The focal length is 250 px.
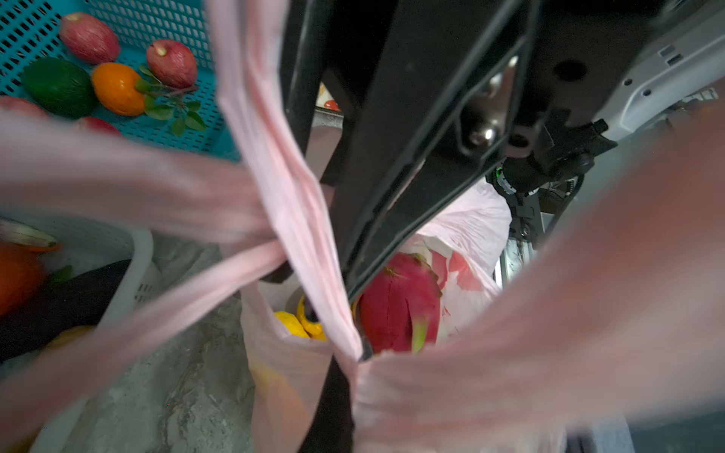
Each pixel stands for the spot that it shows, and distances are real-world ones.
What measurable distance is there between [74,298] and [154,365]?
0.099 meters

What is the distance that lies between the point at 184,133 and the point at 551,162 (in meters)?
0.496

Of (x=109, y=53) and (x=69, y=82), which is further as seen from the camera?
(x=109, y=53)

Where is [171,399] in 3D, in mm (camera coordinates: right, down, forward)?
(-195, 186, 269)

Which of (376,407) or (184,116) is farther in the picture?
(184,116)

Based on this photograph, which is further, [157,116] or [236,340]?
[157,116]

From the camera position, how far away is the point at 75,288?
24.6cm

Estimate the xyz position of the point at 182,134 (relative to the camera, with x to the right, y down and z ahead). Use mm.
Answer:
(-253, -104, 369)

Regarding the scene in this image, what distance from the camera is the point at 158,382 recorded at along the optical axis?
27.2 cm

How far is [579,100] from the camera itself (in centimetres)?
6.8

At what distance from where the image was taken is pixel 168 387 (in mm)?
272

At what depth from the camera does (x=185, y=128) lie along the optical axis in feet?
1.221

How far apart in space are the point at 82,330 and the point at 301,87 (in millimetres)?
328

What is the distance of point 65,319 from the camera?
0.791ft

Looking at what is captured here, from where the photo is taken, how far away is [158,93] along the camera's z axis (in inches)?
14.35

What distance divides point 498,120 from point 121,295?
0.278 metres

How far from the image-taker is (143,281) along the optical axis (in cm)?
22.4
